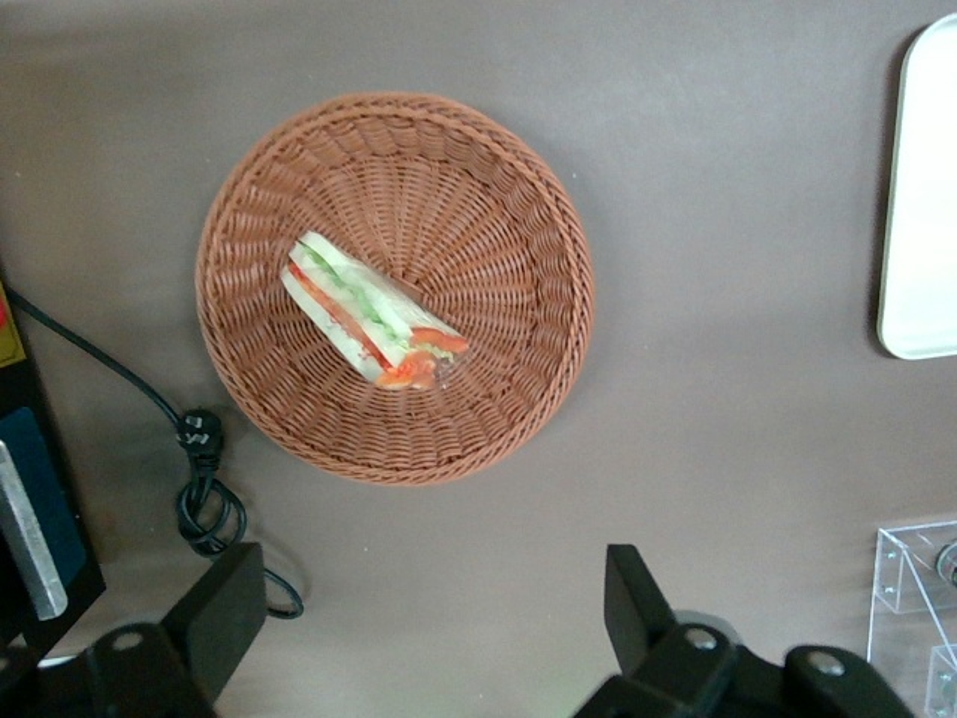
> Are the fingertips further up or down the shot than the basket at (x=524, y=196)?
Down.
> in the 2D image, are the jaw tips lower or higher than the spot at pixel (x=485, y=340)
Lower.
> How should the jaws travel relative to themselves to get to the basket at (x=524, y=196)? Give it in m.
0.044 m right, 0.131 m up and 0.285 m forward.
